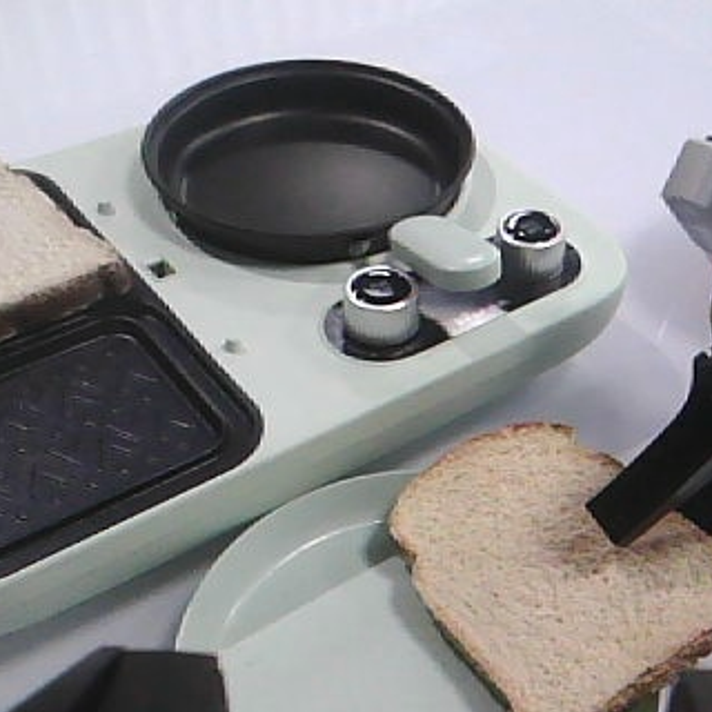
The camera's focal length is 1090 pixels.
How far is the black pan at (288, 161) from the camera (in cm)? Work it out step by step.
Actual span ≈ 16.2 cm
Opposite edges: (143, 161), (470, 161)
Span in the image = 470 - 143 = 327 px
Depth = focal length · actual span / span in the image = 1090 · 16.2 / 327 = 54.0 cm
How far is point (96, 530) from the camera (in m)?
0.398
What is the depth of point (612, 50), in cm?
80.1
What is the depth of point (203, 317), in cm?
48.6
